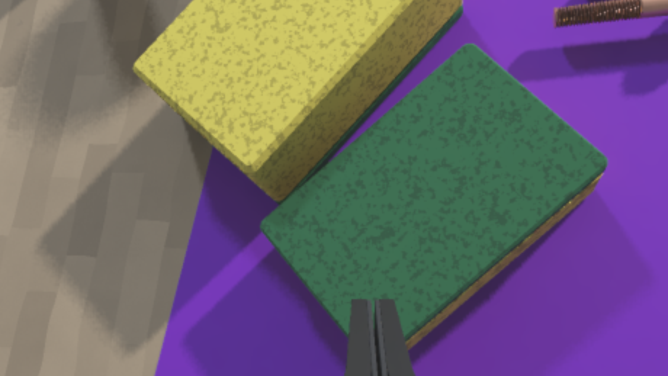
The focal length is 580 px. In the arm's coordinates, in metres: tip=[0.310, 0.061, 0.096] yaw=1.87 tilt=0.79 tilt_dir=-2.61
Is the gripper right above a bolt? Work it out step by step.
Bolt: pixel (657, 6)
Where the gripper would land, going straight down: (384, 334)
Error right in the image ≈ 0.099 m
Error up in the image ≈ 0.118 m
Image right, in the arm's axes = (cos(yaw), sin(yaw)) = (cos(1.87), sin(1.87)) = (-0.295, 0.956)
Image up, in the arm's axes = (-sin(yaw), cos(yaw)) = (-0.956, -0.295)
Move = error right * image right + error up * image up = 0.099 * (-0.295, 0.956) + 0.118 * (-0.956, -0.295) = (-0.142, 0.060) m
Goal = tip + move = (0.310, 0.061) + (-0.142, 0.060) = (0.168, 0.121) m
Distance to move = sqrt((-0.142)^2 + 0.060^2) = 0.154 m
Lined up (within 0.02 m)? 0.154 >= 0.02, so no
